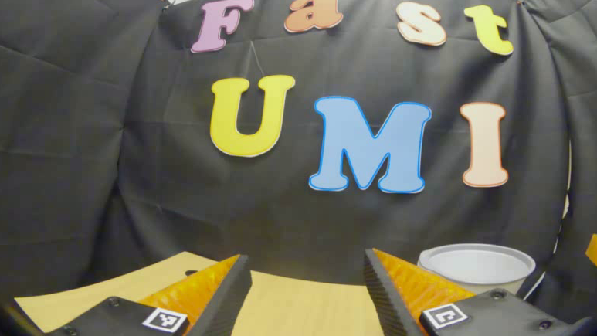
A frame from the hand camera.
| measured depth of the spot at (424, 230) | 29 in. |
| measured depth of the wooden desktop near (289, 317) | 23 in. |
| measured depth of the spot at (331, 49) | 33 in. |
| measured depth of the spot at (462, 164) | 28 in. |
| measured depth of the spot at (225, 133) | 36 in. |
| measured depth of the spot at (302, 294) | 29 in. |
